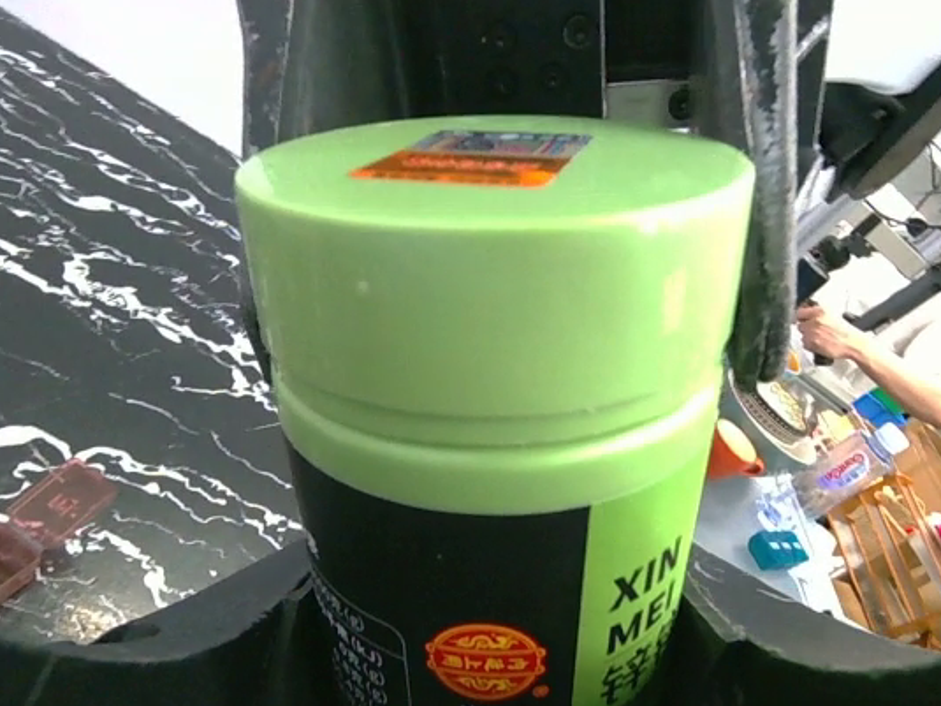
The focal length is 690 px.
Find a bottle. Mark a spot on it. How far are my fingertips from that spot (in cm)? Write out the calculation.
Where the fingertips would meet: pixel (496, 511), depth ≈ 14.9 cm
Bottle: pixel (860, 460), depth ≈ 75.4 cm
Forward = object depth - fingertip depth = 75.4 - 14.9 = 60.5 cm
Right of the fingertips ≈ 39.5 cm
Down from the fingertips ≈ 2.3 cm
Straight-line distance = sqrt(forward^2 + right^2 + down^2) = sqrt(60.5^2 + 39.5^2 + 2.3^2) = 72.3 cm
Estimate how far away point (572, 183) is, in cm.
6.0
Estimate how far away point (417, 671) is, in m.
0.08
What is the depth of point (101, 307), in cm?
43.4
